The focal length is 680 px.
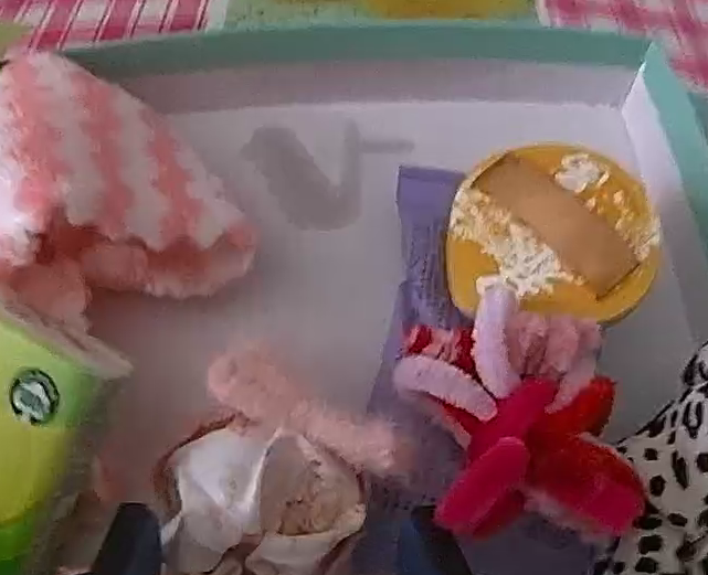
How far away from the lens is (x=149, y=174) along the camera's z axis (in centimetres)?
15.1

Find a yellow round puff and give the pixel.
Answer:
(555, 229)

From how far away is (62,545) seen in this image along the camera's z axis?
0.414 feet

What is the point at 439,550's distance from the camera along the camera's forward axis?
10.2 centimetres

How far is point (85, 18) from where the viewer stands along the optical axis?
0.750 feet

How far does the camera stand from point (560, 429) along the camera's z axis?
116 millimetres

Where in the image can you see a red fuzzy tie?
(527, 449)

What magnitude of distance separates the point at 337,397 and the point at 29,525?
0.08 meters

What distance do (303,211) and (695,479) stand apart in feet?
0.40

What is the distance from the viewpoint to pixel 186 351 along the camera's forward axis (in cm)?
16.6

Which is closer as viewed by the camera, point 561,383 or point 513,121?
point 561,383

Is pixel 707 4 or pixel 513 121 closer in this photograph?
pixel 513 121

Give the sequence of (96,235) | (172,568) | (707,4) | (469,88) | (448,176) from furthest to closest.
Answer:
(707,4) > (469,88) > (448,176) > (96,235) > (172,568)

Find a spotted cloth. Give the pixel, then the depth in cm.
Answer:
[693, 515], 11.0 cm

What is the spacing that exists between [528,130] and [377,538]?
127mm

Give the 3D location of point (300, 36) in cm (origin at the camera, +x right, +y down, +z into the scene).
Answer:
(-1.4, -7.2, 18.5)

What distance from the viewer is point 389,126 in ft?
0.65

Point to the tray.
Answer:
(670, 96)

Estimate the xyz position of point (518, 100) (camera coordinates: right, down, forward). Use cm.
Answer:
(5.2, -5.8, 20.2)

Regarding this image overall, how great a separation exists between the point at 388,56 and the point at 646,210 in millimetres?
89

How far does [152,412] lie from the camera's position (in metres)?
0.16
